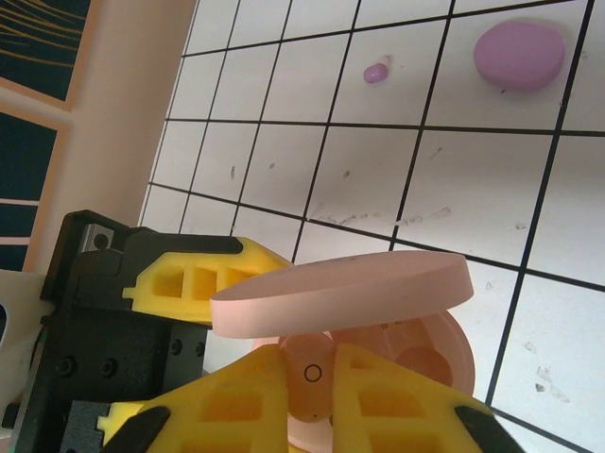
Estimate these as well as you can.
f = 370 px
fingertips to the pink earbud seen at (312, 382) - 0.5 centimetres.
